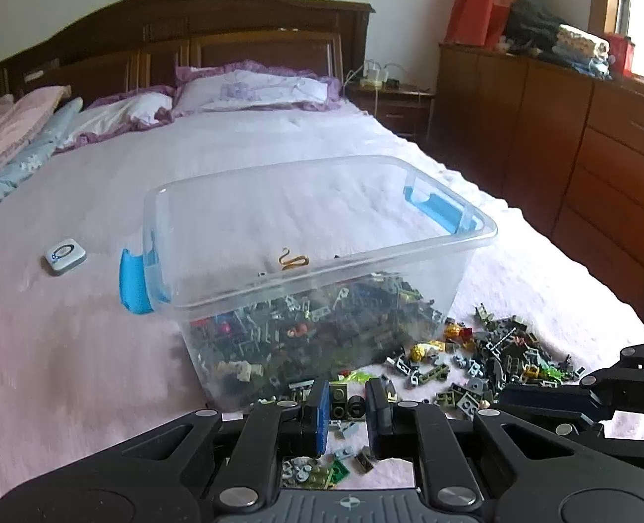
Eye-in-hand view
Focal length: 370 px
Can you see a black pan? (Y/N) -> N
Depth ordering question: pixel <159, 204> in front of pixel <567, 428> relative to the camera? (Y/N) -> N
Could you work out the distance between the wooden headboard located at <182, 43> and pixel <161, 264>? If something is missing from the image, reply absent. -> 178.2 cm
